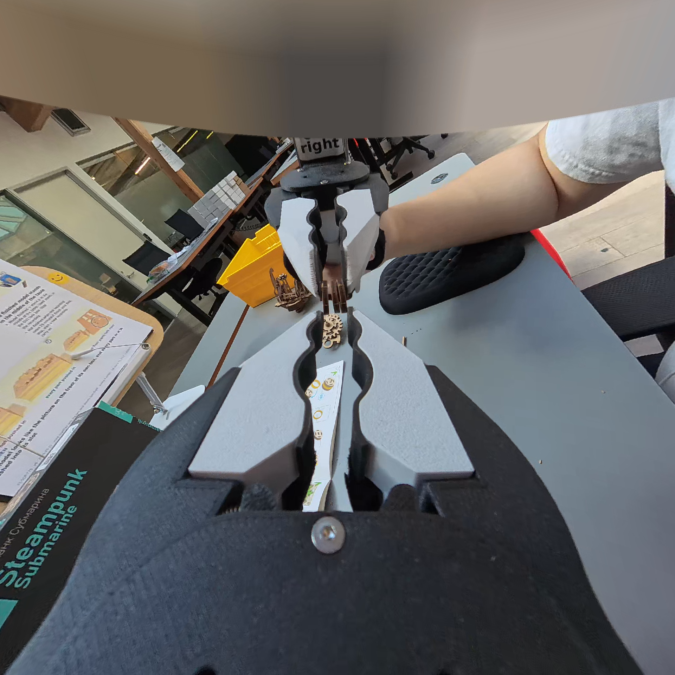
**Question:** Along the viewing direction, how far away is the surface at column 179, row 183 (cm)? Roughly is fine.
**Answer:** around 422 cm

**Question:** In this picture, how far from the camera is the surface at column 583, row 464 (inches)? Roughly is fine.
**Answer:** around 7 in

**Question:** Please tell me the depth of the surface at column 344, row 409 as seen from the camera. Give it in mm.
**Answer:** around 334 mm

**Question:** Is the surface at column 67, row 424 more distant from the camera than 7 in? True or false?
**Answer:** true

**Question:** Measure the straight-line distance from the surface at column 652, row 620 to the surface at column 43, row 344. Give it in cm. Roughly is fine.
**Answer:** around 66 cm

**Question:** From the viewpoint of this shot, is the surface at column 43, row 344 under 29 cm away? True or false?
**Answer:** false

